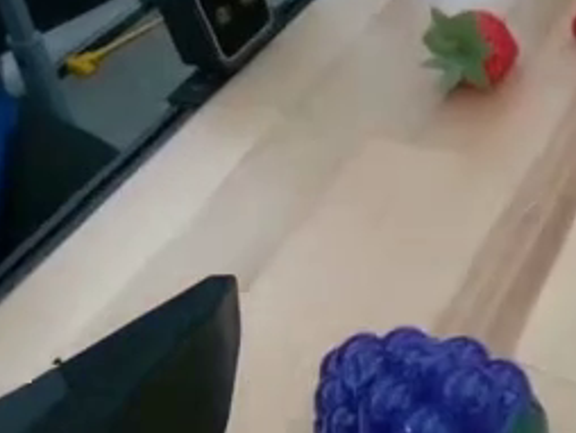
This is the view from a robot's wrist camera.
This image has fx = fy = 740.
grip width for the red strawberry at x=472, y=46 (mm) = 37
